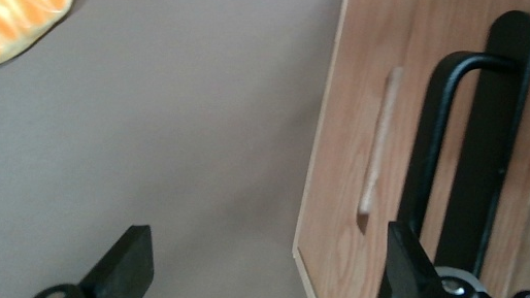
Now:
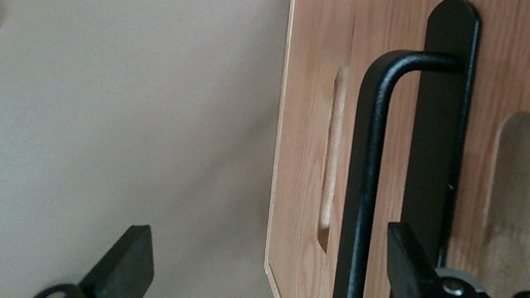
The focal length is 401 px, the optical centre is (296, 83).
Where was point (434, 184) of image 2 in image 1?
[485, 169]
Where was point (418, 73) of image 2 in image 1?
[478, 72]
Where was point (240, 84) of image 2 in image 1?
[288, 77]
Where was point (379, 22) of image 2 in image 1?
[438, 27]
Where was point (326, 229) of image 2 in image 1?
[365, 214]
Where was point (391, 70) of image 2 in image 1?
[459, 67]
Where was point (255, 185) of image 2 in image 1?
[291, 173]
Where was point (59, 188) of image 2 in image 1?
[117, 155]
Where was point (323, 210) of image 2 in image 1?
[362, 198]
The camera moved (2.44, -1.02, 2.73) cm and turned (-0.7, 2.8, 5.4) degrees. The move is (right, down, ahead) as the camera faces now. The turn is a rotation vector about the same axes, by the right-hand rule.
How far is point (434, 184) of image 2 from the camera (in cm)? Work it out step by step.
In image 1: (485, 169)
Lens distortion: small
Without the rotation = (485, 169) rotated by (0.7, -2.8, -5.4) degrees = (468, 145)
Parallax in y = 145 - 184 = -39 px
Pixels from centre = 145 - 83 = 62 px
Depth = (focal length * move down - pixels from centre * move ahead) / parallax = (401 * (-1.02) - 62 * 2.73) / (-39) = (-409.02 - 169.26) / (-39) = -578.28 / (-39) = 14.8 cm
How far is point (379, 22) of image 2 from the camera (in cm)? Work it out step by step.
In image 1: (438, 27)
Lens distortion: small
Without the rotation = (438, 27) rotated by (0.7, -2.8, -5.4) degrees = (411, 11)
Parallax in x = 411 - 379 = 32 px
Pixels from centre = 411 - 296 = 115 px
Depth = (focal length * move right - pixels from centre * move ahead) / parallax = (401 * 2.44 - 115 * 2.73) / 32 = (978.44 - 313.95) / 32 = 664.49 / 32 = 20.8 cm
